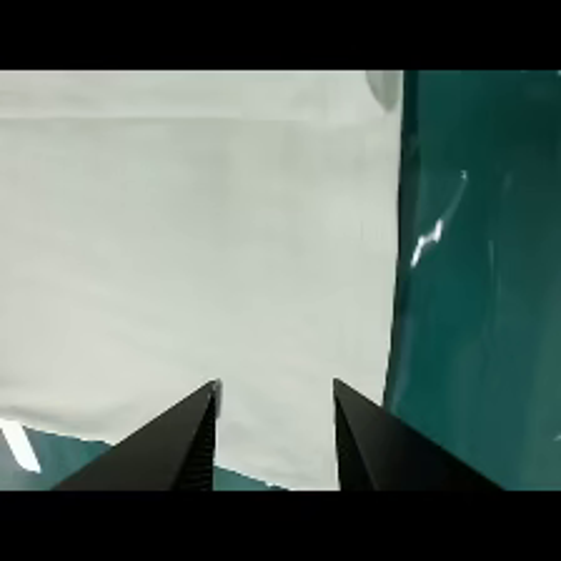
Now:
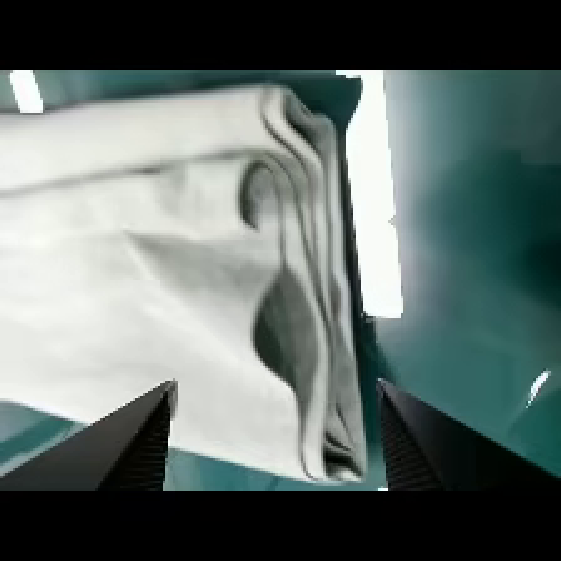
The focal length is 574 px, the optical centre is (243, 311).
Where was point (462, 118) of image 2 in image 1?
out of view
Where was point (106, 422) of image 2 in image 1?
on the gripper
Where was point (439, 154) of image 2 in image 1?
out of view
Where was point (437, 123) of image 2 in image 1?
out of view
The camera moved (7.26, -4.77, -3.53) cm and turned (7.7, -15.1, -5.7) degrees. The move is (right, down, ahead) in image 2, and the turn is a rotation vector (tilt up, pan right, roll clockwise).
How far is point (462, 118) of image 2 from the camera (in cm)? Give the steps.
Match in image 1: out of view, so can't triangulate
Depth ≈ 19.6 cm
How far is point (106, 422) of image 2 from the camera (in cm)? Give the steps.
Match in image 1: it moves with the camera, so can't triangulate
Depth ≈ 13.5 cm
